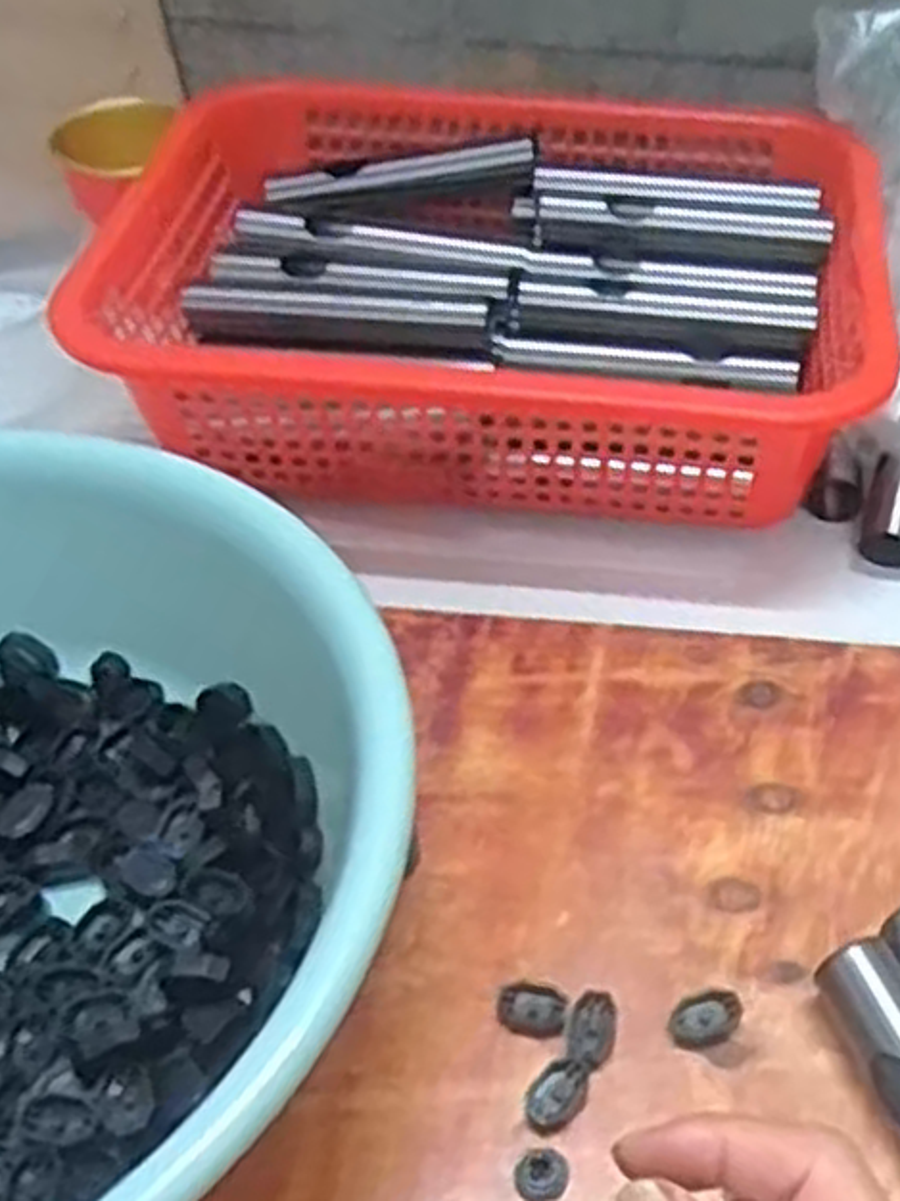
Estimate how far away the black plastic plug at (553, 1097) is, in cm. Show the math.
Edge pixels: (584, 1064), (530, 1128)
Real size ≈ 2.5 cm
Size in the image = √((584 - 530)² + (1128 - 1064)²) = 84 px
Focal length ≈ 1350 px
Distance = focal length · real size / size in the image = 1350 · 2.5 / 84 = 40.2 cm
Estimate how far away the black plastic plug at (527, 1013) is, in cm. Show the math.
Edge pixels: (495, 1008), (568, 1008)
Real size ≈ 2.3 cm
Size in the image = 568 - 495 = 73 px
Distance = focal length · real size / size in the image = 1350 · 2.3 / 73 = 42.5 cm
